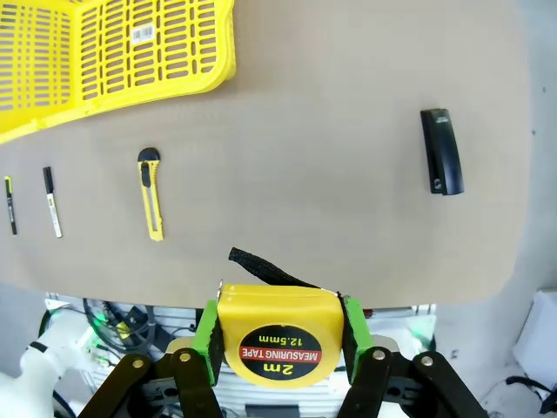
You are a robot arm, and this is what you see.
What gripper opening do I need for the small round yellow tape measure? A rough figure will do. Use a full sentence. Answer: Width-wise, the small round yellow tape measure comes in at 2 in.
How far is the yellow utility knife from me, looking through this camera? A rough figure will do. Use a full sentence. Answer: By my estimate, the yellow utility knife is 17 in from the camera.
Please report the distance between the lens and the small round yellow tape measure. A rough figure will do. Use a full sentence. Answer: The small round yellow tape measure sits 5 in from the camera.
